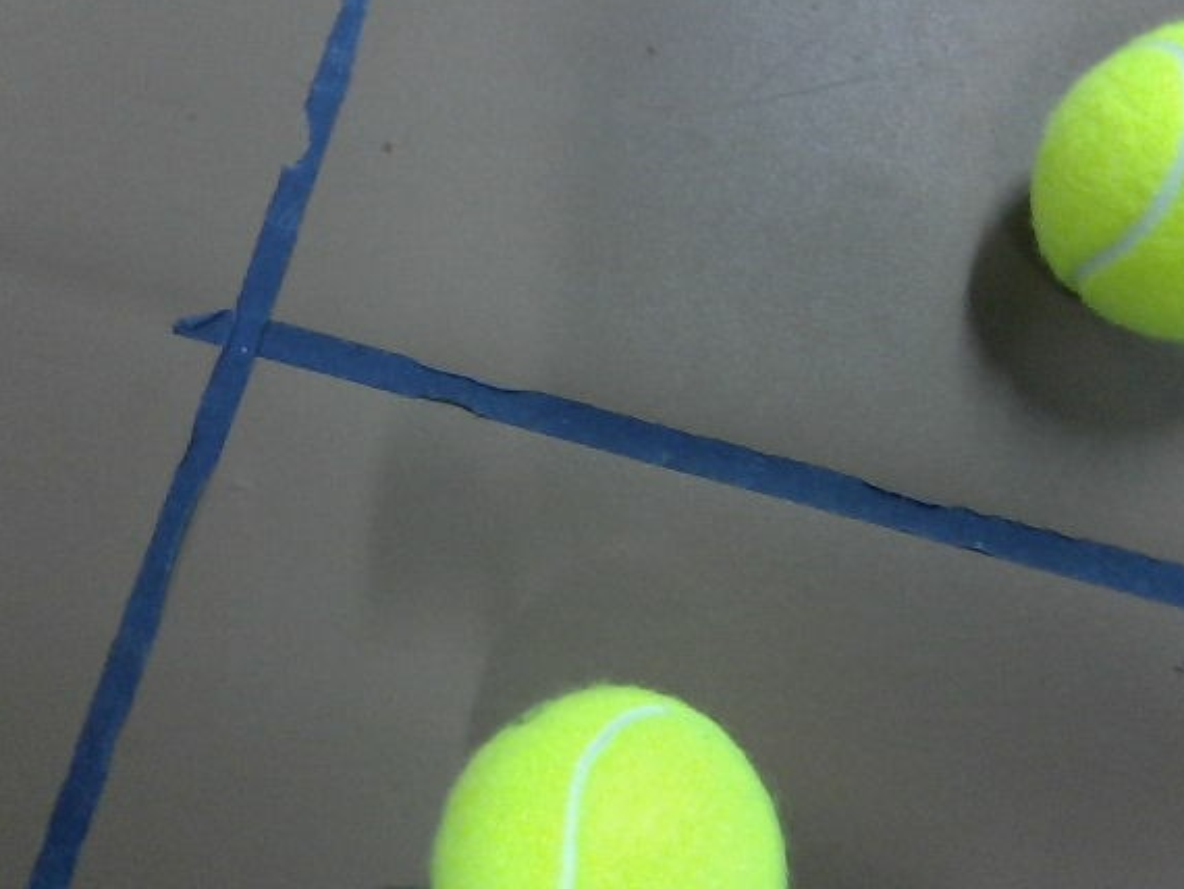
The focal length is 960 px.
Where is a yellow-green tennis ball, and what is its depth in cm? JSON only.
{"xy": [613, 790], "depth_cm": 17.3}
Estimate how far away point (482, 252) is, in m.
0.251
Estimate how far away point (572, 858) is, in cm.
16.6
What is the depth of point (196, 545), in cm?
24.1
